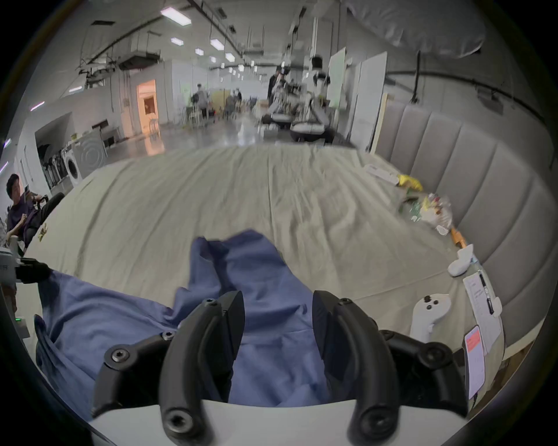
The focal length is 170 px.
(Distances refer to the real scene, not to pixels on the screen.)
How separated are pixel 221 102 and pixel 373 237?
22.826ft

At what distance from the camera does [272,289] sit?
221 millimetres

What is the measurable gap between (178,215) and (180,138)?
426.6 cm

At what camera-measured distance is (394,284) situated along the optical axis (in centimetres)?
22.3

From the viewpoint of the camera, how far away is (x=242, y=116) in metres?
5.180

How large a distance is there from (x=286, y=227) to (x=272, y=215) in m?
0.046

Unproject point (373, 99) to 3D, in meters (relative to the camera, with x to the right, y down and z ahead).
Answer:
(1.408, -1.845, 1.738)

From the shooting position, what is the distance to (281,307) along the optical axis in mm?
200

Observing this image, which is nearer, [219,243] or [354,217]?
[219,243]

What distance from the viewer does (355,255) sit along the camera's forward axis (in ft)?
0.884

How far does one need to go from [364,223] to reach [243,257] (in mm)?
266

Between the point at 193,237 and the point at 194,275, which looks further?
the point at 193,237

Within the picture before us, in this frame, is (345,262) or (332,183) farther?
(332,183)

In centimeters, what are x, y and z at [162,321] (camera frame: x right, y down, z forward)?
(-15.9, 13.4, 16.2)

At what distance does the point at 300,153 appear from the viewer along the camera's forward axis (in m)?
0.671

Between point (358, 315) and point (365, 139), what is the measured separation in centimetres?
287.3

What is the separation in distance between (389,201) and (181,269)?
20.87 inches

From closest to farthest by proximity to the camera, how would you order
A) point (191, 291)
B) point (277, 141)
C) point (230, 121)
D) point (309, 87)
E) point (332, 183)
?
point (191, 291) → point (332, 183) → point (309, 87) → point (277, 141) → point (230, 121)

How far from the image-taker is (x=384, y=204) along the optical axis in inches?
15.53

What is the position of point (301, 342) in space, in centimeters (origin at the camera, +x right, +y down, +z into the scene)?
(2.7, 14.2, 16.3)

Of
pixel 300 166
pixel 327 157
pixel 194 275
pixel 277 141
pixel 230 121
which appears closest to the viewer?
pixel 194 275

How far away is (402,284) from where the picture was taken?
222 mm

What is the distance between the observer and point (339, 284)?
22.9 centimetres
